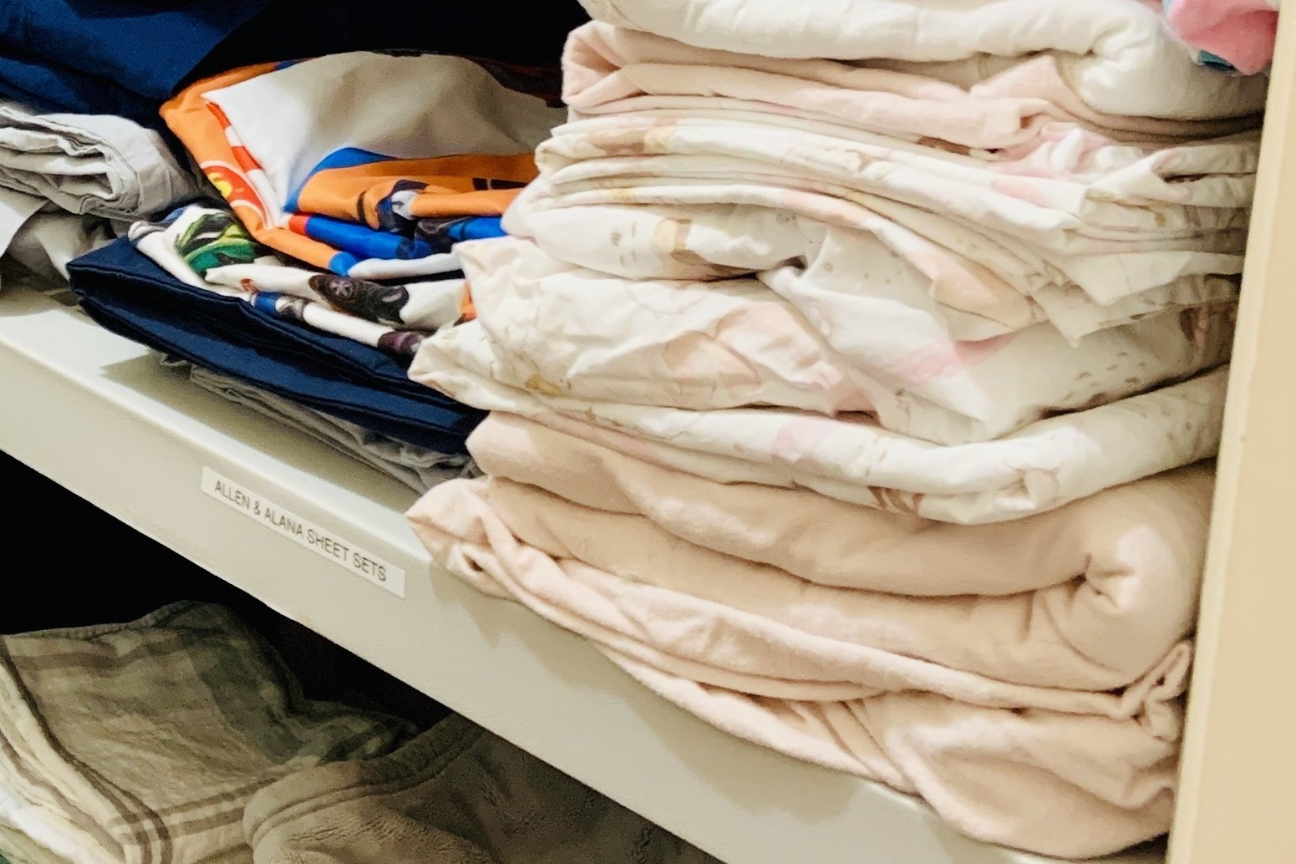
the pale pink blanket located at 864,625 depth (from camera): 119.7 centimeters
